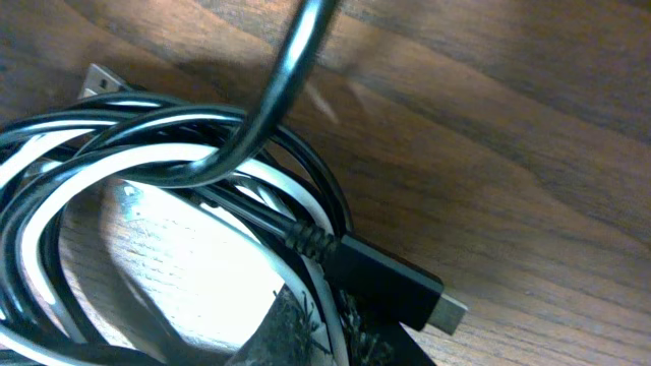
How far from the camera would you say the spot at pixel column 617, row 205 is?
8.3 centimetres.
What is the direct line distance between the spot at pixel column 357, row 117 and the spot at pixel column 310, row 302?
Close to 4.8 centimetres.
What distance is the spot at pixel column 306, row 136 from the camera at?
I'd estimate 9.1 centimetres.
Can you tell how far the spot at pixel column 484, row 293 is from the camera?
9.4 centimetres or so.
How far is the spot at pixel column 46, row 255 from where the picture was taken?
10.0 centimetres from the camera.
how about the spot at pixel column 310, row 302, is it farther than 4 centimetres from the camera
yes
